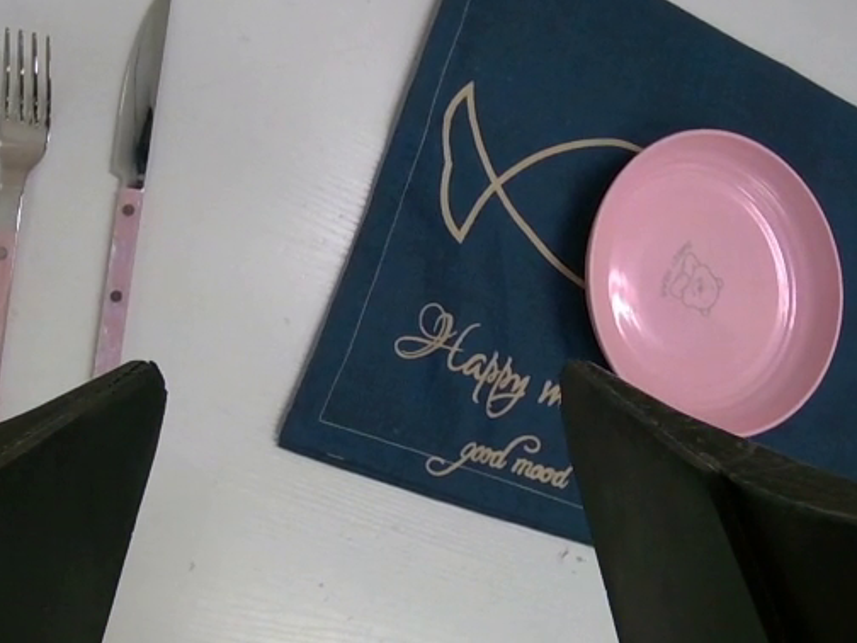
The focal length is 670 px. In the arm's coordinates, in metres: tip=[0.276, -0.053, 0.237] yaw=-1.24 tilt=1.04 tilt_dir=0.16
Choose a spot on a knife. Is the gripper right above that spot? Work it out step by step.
Knife: at (145, 63)
Going straight down, the gripper lands at: (261, 380)
Gap right in the picture ≈ -0.066 m
Gap up in the picture ≈ 0.172 m
Picture right, in the arm's axes = (cos(yaw), sin(yaw)) = (cos(-1.24), sin(-1.24)) = (0.325, -0.946)
Picture up, in the arm's axes = (-sin(yaw), cos(yaw)) = (0.946, 0.325)
Move = gap right * picture right + gap up * picture up = -0.066 * (0.325, -0.946) + 0.172 * (0.946, 0.325) = (0.141, 0.118) m
Goal = tip + move = (0.276, -0.053) + (0.141, 0.118) = (0.417, 0.065) m
Distance to move = sqrt(0.141^2 + 0.118^2) = 0.184 m
Lined up (within 0.02 m)? 0.184 >= 0.02, so no
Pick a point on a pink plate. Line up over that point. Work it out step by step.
Pink plate: at (715, 271)
Going straight down, the gripper lands at: (261, 380)
Gap right in the picture ≈ 0.301 m
Gap up in the picture ≈ 0.071 m
Picture right, in the arm's axes = (cos(yaw), sin(yaw)) = (cos(-1.24), sin(-1.24)) = (0.325, -0.946)
Picture up, in the arm's axes = (-sin(yaw), cos(yaw)) = (0.946, 0.325)
Move = gap right * picture right + gap up * picture up = 0.301 * (0.325, -0.946) + 0.071 * (0.946, 0.325) = (0.165, -0.262) m
Goal = tip + move = (0.276, -0.053) + (0.165, -0.262) = (0.441, -0.315) m
Distance to move = sqrt(0.165^2 + (-0.262)^2) = 0.310 m
Lined up already (within 0.02 m)? 0.310 >= 0.02, so no
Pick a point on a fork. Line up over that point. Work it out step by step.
Fork: at (28, 80)
Going straight down, the gripper lands at: (261, 380)
Gap right in the picture ≈ -0.123 m
Gap up in the picture ≈ 0.155 m
Picture right, in the arm's axes = (cos(yaw), sin(yaw)) = (cos(-1.24), sin(-1.24)) = (0.325, -0.946)
Picture up, in the arm's axes = (-sin(yaw), cos(yaw)) = (0.946, 0.325)
Move = gap right * picture right + gap up * picture up = -0.123 * (0.325, -0.946) + 0.155 * (0.946, 0.325) = (0.107, 0.167) m
Goal = tip + move = (0.276, -0.053) + (0.107, 0.167) = (0.383, 0.114) m
Distance to move = sqrt(0.107^2 + 0.167^2) = 0.198 m
Lined up already (within 0.02 m)? 0.198 >= 0.02, so no
